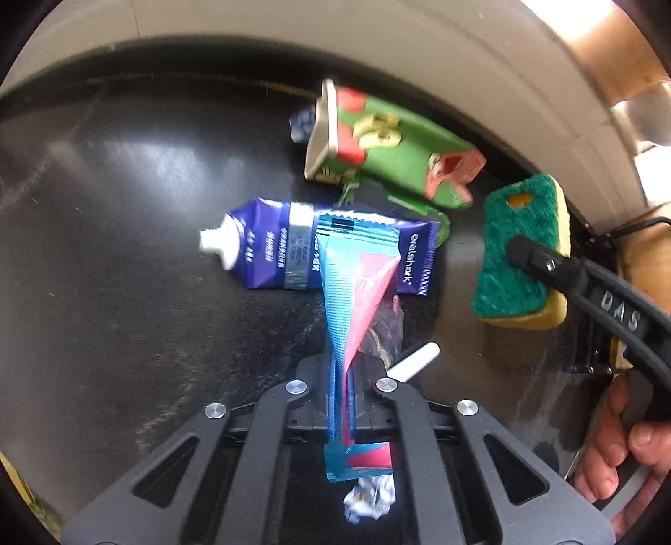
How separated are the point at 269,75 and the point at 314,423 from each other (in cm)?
24.2

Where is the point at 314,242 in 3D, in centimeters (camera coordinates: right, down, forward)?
(-1.2, -1.7, 14.7)

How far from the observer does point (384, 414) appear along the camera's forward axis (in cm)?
7.1

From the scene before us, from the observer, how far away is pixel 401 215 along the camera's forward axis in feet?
0.526

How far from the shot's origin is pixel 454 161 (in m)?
0.160

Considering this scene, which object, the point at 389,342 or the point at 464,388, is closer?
the point at 389,342

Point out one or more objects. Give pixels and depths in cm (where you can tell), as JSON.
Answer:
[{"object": "black glossy tray", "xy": [126, 251], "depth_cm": 13.0}, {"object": "white stick", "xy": [415, 362], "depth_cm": 16.4}, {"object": "long blue-and-pink foil wrapper", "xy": [356, 293], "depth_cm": 10.0}, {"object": "white cap", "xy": [229, 242], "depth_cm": 12.9}, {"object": "crumpled silvery scrap", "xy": [369, 499]}]

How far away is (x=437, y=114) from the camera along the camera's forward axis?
0.604 feet

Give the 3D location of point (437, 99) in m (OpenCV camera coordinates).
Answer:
(0.091, -0.155, 0.179)

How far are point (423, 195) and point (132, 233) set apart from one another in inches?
7.75

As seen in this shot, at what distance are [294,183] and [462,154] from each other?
0.124 m

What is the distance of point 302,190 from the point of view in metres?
0.172

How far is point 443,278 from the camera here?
19.4cm

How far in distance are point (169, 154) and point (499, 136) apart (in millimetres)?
298

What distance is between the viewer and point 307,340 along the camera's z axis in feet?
0.514

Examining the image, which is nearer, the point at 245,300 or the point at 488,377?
the point at 245,300

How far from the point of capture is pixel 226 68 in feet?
0.517
